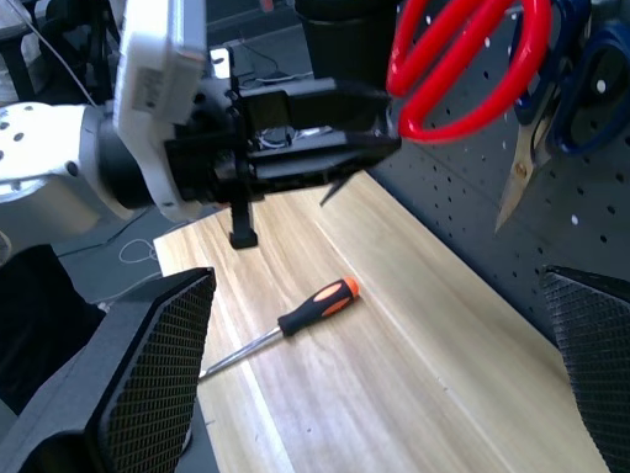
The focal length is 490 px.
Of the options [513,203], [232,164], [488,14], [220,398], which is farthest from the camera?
[220,398]

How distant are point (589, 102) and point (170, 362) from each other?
253mm

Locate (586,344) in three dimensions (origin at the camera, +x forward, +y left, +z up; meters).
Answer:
(0.086, -0.049, -0.020)

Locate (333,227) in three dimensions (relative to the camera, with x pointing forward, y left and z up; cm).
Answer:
(57.1, -2.2, 1.1)

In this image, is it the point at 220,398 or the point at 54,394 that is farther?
the point at 220,398

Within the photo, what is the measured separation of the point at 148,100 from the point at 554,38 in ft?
0.630

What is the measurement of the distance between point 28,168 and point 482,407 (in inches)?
13.33

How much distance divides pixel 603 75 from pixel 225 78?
18.2 centimetres

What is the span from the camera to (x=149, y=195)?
9.17 inches

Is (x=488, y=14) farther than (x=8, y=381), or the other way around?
(x=8, y=381)

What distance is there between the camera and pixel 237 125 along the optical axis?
0.217 m

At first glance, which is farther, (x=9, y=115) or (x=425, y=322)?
(x=425, y=322)

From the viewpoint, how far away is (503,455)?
33.9 centimetres

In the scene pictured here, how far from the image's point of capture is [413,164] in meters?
0.507

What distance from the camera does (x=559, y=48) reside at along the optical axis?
0.744 feet

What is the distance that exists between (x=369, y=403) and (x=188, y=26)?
1.052 feet

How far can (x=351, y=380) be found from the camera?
0.414 m

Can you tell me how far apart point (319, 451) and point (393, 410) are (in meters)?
0.066

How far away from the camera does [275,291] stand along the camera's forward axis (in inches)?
20.26

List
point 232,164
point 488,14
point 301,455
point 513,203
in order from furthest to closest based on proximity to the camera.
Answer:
point 301,455 → point 513,203 → point 232,164 → point 488,14

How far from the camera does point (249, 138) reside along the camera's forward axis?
23.7cm

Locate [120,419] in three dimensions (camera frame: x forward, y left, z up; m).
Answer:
(0.063, 0.025, -0.024)

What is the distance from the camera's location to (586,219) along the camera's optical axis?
299 millimetres
